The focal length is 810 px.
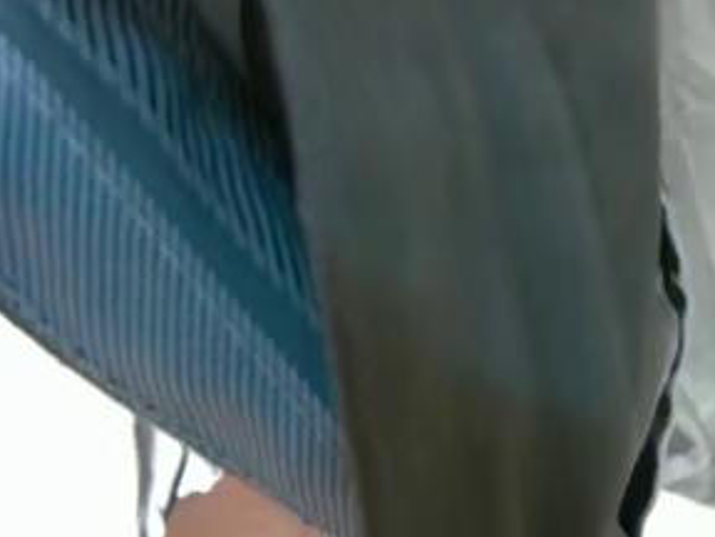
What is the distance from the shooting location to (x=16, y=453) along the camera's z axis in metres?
0.266

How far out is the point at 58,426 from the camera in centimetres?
26.2

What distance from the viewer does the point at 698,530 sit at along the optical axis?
364mm

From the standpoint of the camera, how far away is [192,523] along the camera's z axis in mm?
420

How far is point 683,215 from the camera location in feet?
1.080

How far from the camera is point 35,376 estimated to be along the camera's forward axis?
25.9 centimetres

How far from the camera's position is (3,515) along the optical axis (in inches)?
10.76

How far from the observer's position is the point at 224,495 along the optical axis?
16.30 inches
